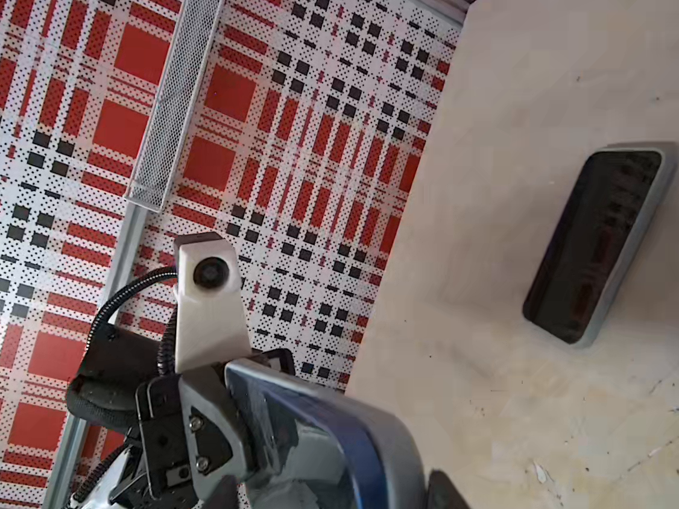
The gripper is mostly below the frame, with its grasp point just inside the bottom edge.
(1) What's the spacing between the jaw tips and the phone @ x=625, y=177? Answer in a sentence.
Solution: The Euclidean distance from the gripper fingertips to the phone @ x=625, y=177 is 13.3 in.
